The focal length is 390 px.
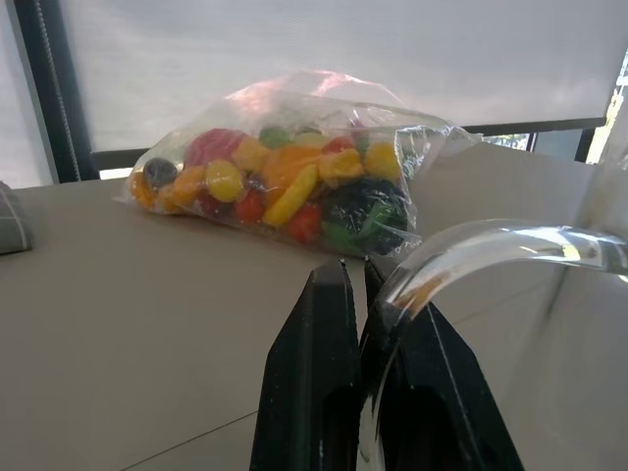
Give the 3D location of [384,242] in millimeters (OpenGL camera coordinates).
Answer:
(45, -3, -252)

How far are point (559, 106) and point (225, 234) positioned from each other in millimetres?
1005

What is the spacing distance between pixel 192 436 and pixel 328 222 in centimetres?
15.8

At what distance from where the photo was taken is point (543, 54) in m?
0.878

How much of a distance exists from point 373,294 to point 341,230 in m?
0.181

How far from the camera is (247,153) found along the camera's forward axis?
300mm

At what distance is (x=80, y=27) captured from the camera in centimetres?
51.4

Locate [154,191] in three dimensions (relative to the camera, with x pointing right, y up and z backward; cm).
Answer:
(-13.3, 3.9, -32.1)

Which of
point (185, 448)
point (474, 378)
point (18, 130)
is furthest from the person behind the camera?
point (18, 130)

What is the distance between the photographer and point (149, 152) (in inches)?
12.94

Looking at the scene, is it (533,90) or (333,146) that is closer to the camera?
(333,146)

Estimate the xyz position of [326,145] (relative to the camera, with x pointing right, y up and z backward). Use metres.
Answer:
(0.009, 0.075, -0.312)

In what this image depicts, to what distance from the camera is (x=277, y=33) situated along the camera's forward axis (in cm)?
63.6

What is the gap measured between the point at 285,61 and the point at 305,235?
494 millimetres

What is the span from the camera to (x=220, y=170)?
29.5 cm

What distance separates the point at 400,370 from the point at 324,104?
1.299 ft

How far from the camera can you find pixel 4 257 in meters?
0.261

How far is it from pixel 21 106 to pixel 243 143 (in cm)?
42.2

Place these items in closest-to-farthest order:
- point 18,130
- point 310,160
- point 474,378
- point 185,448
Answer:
point 474,378
point 185,448
point 310,160
point 18,130

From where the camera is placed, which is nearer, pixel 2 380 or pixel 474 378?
pixel 474 378

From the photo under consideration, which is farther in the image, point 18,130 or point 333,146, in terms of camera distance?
point 18,130

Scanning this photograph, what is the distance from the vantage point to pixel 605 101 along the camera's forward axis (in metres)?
1.017

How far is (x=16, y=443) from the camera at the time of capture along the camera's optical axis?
0.436 ft
